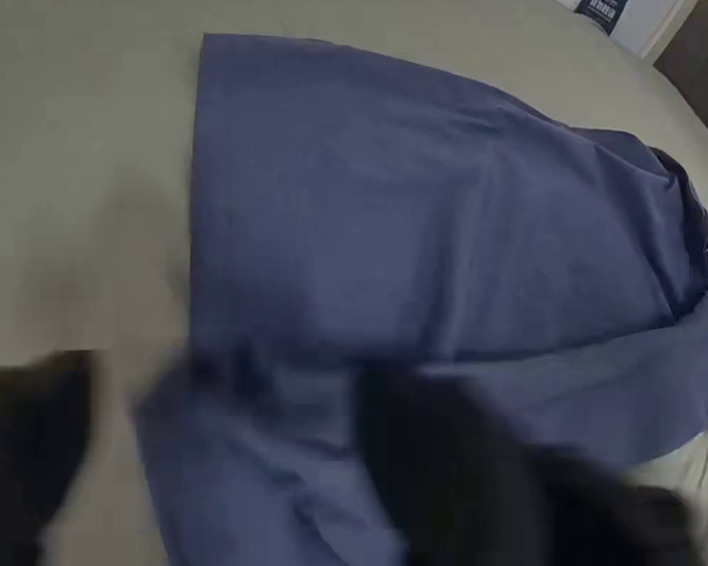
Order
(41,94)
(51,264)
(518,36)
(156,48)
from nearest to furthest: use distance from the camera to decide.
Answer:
(51,264) → (41,94) → (156,48) → (518,36)

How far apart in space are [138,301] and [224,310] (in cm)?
4.2

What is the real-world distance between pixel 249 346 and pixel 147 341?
0.048 m

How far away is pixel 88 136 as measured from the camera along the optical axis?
188mm

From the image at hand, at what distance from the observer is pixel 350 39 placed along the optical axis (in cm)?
32.5

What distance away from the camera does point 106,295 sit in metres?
0.168

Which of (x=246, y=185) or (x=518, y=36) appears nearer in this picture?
(x=246, y=185)

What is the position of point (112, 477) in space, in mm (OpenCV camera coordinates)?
(-95, 92, 145)

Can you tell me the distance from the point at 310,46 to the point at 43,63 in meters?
0.200

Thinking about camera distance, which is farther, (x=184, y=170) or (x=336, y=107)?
(x=336, y=107)

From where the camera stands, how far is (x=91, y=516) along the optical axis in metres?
0.135

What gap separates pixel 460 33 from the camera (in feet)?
1.397

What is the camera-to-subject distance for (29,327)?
145 millimetres

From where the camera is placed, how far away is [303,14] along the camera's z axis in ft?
1.043

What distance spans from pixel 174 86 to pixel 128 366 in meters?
0.185

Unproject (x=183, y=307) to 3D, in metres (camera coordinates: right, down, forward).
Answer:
(-0.081, 0.014, 0.183)

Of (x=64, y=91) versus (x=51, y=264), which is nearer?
(x=51, y=264)

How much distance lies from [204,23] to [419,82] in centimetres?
18.3

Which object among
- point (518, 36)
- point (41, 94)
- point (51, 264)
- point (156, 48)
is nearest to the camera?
point (51, 264)

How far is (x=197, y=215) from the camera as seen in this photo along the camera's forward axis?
0.199 metres

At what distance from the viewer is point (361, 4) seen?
1.209 ft

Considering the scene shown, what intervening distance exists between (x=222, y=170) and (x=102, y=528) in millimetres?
195

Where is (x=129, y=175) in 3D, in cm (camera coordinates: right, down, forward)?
(-12.3, -5.7, 19.2)
